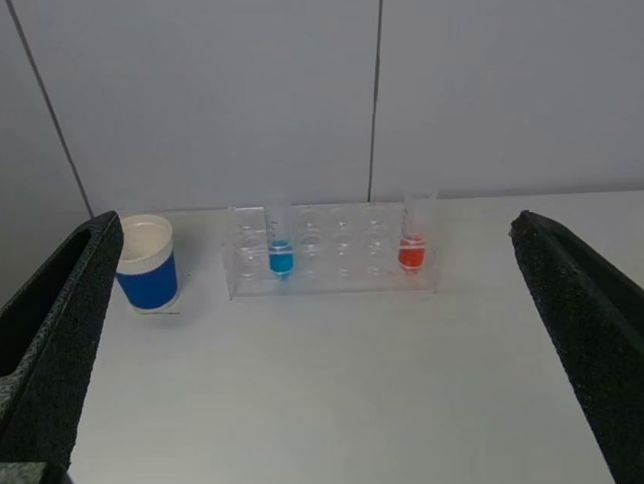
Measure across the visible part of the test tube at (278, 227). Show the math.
Real size: about 9.2 cm
Edge pixels: (276, 198), (282, 278)
Size in the image = sqrt((282 - 276)^2 + (278 - 198)^2) = 80 px
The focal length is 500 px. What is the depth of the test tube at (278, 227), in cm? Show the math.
Depth = focal length * real size / size in the image = 500 * 9.2 / 80 = 57.5 cm
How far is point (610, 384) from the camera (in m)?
0.083
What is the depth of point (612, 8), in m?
0.538
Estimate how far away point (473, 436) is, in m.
0.432
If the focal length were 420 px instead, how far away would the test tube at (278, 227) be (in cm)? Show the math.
Depth = focal length * real size / size in the image = 420 * 9.2 / 80 = 48.3 cm
